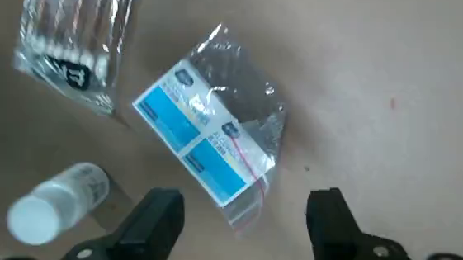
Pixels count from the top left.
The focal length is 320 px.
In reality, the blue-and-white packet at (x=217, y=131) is 9.5 centimetres wide.
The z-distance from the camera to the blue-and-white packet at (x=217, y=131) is 24.6 centimetres.
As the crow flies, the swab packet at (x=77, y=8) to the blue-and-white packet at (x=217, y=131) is 13.8 centimetres.
